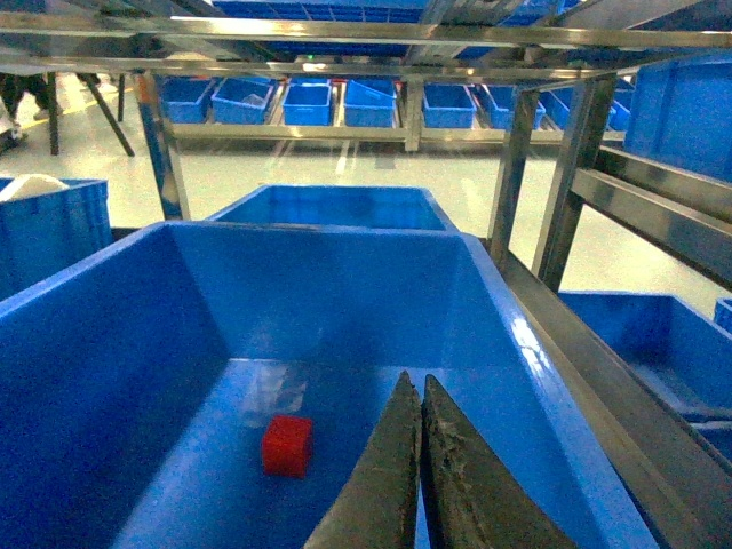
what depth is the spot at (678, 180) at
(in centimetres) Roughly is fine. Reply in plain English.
The estimated depth of the spot at (678, 180) from the camera is 60 cm.
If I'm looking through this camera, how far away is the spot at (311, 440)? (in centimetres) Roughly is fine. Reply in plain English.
Seen from the camera, the spot at (311, 440) lies at a depth of 41 cm.
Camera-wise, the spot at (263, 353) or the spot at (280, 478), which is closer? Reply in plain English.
Depth-wise, of the spot at (263, 353) and the spot at (280, 478), the nearer is the spot at (280, 478).
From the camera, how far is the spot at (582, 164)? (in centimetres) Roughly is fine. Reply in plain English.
The depth of the spot at (582, 164) is 81 cm.
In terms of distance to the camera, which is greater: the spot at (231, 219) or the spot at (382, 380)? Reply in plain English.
Seen from the camera, of the spot at (231, 219) and the spot at (382, 380) the further one is the spot at (231, 219).
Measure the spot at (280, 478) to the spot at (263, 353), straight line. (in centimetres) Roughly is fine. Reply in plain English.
The spot at (280, 478) and the spot at (263, 353) are 19 cm apart.
